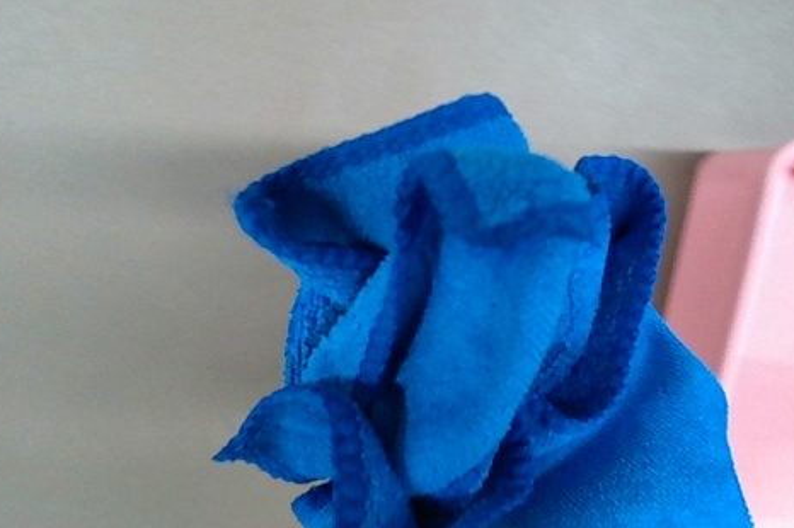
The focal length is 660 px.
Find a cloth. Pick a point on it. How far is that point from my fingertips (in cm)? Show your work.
Where the fingertips would meet: at (425, 498), depth ≈ 16.4 cm
Cloth: at (486, 373), depth ≈ 11.1 cm
Forward = object depth − fingertip depth = 11.1 − 16.4 = -5.3 cm
Right of the fingertips ≈ 1.4 cm
Down from the fingertips ≈ -4.0 cm
Distance = √(forward² + right² + down²) = √((-5.3)² + 1.4² + (-4.0)²) = 6.8 cm
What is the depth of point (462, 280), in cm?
11.4
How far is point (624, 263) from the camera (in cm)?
13.1
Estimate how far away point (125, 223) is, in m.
0.330
